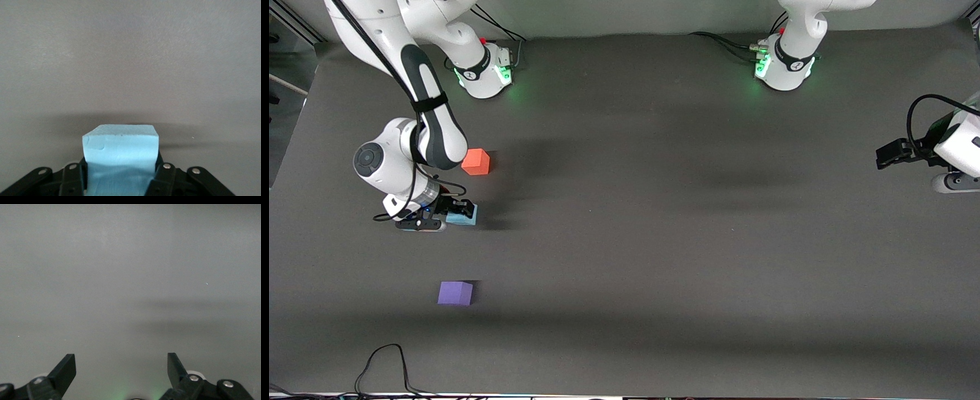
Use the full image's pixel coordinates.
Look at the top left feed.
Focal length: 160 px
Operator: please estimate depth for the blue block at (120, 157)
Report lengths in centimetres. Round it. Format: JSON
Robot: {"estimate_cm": 12}
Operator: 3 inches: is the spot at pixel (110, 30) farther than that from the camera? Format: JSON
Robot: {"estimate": true}
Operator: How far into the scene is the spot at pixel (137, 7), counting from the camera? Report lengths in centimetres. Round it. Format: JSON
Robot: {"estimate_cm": 19}
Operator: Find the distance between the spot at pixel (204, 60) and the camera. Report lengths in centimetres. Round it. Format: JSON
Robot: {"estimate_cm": 20}
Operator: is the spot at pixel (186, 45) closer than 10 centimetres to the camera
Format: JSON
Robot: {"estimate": false}
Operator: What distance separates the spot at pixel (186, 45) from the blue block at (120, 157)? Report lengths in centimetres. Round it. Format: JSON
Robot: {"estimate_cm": 15}
